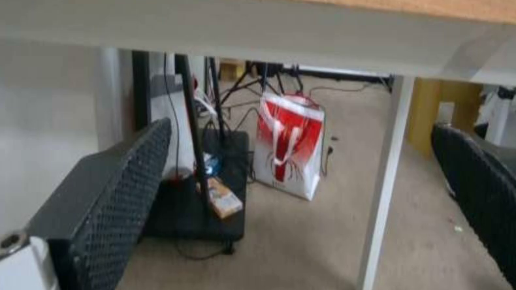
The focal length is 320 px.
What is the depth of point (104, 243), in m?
0.073
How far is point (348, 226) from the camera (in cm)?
126.9
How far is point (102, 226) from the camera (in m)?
0.072
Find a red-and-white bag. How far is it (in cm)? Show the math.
Location: (290, 132)
Edges: (256, 142), (321, 149)
Span in the image = √((321 - 256)² + (149 - 142)²) = 65 px
Physical span ≈ 28.5 cm
Depth = focal length × physical span / span in the image = 320 × 28.5 / 65 = 140.3 cm
